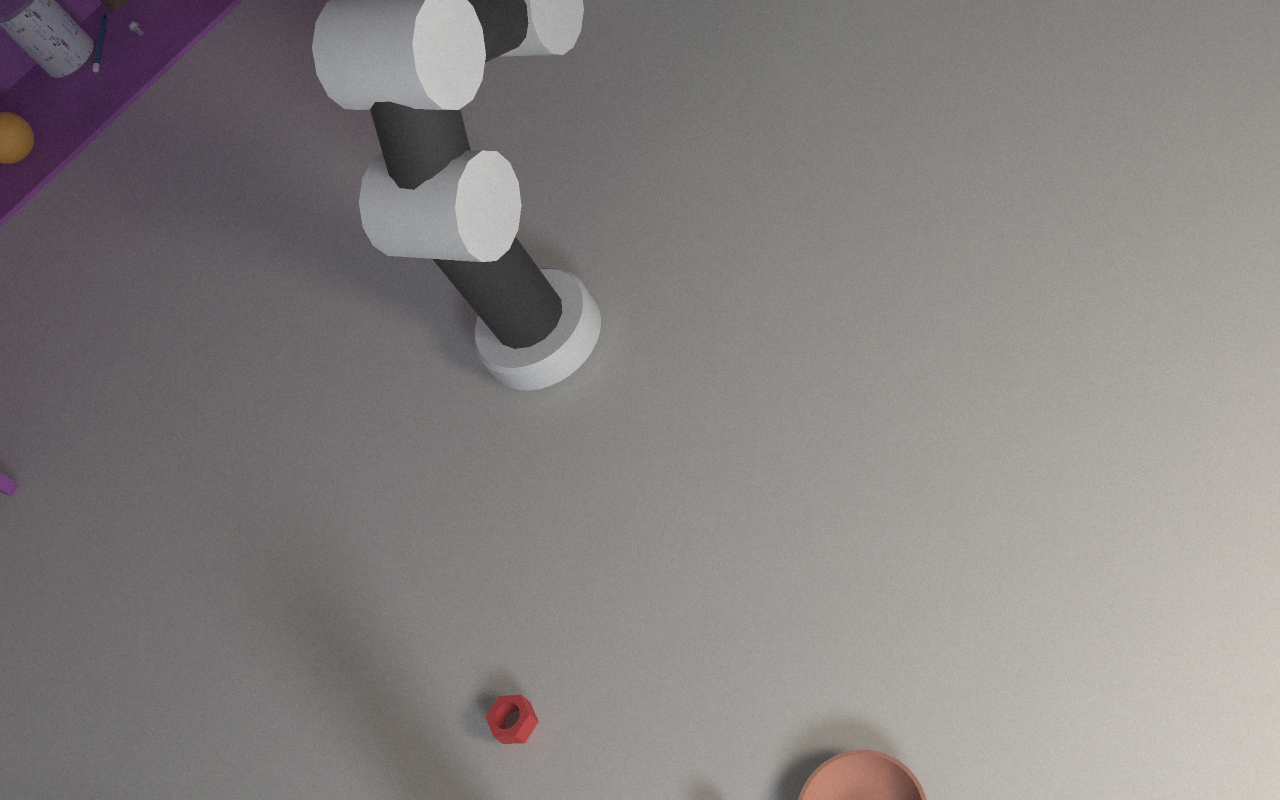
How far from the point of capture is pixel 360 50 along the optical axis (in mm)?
967

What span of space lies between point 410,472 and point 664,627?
1.002ft

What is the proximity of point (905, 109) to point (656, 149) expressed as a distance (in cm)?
24.1

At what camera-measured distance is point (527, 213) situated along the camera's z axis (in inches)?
51.64

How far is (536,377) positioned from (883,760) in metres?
0.46

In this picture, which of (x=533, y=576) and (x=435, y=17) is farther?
(x=533, y=576)

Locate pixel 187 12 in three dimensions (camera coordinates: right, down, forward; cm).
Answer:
(-59.1, -50.6, 174.7)

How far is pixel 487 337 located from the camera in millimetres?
1194

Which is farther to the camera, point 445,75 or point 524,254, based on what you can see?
point 524,254

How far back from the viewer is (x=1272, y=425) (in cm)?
91.8

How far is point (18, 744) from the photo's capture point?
1198 millimetres

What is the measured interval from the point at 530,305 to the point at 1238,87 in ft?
1.98

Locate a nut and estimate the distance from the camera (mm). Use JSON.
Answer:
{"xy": [502, 714], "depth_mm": 1018}

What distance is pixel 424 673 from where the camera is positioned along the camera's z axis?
1.07m

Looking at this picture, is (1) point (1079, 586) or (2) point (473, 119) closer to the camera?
(1) point (1079, 586)

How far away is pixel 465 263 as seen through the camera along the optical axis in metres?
1.07

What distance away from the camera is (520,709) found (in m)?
1.00

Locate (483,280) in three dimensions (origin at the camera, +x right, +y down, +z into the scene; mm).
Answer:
(-128, -98, 1094)
